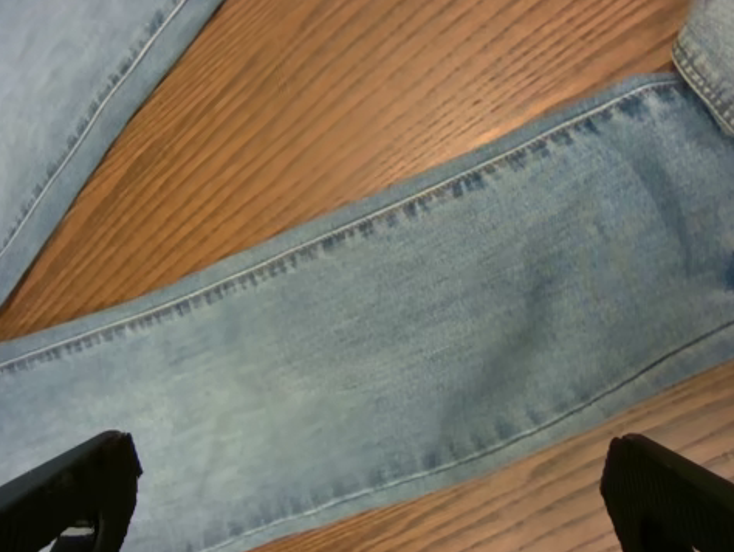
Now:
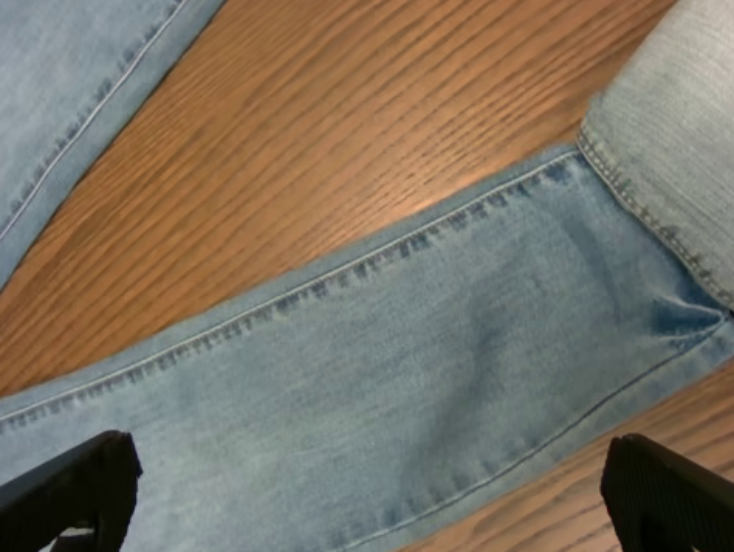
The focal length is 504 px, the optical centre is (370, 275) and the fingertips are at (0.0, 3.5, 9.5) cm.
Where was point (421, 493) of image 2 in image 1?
[462, 439]
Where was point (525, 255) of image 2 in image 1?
[589, 198]
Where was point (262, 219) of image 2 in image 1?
[319, 150]
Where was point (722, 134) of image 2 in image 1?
out of view
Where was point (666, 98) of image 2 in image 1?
out of view
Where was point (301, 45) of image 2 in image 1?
out of view
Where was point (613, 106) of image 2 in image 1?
[721, 12]
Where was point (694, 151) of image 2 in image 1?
out of view
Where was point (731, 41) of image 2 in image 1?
out of view
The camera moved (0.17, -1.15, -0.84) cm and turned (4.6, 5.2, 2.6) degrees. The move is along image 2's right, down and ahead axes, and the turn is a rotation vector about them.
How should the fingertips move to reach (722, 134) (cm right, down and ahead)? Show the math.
In image 1: out of view, so can't triangulate
Depth ≈ 21.3 cm
Right of the camera ≈ 15.1 cm
Down from the camera ≈ -6.1 cm
Offset = (right, down, depth) - fingertips = (15.1, -6.1, 21.3) - (0.0, 3.5, 9.5) = (15.1, -9.6, 11.8) cm
Between the fingers? no
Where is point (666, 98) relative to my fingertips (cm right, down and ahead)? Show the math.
In image 1: out of view, so can't triangulate
Depth ≈ 22.2 cm
Right of the camera ≈ 13.2 cm
Down from the camera ≈ -7.9 cm
Offset = (right, down, depth) - fingertips = (13.2, -7.9, 22.2) - (0.0, 3.5, 9.5) = (13.2, -11.4, 12.7) cm
Between the fingers? no
